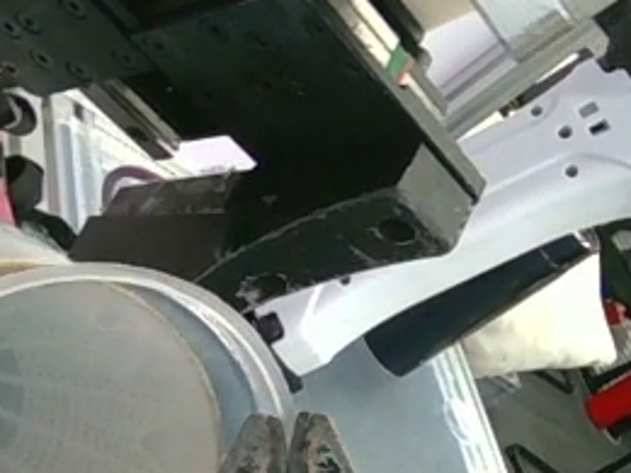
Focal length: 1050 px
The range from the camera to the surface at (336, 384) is 83.7 centimeters.
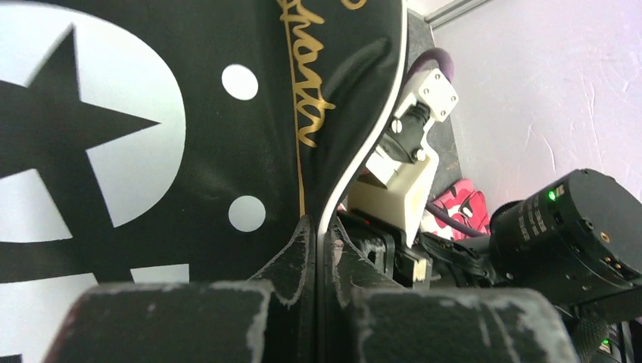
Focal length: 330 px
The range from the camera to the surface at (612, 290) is 15.4 centimeters.
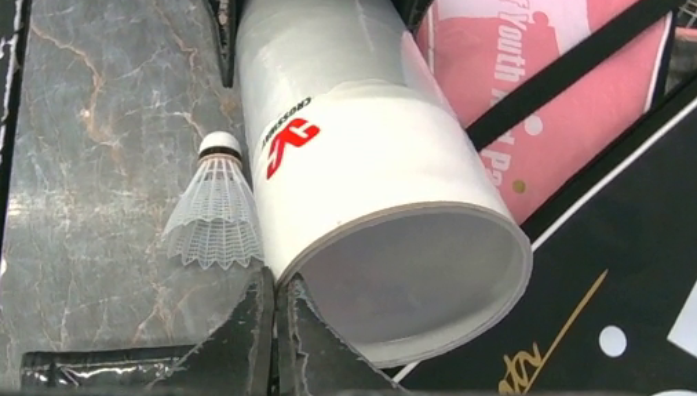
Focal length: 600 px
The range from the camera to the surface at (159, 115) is 38.1 centimeters.
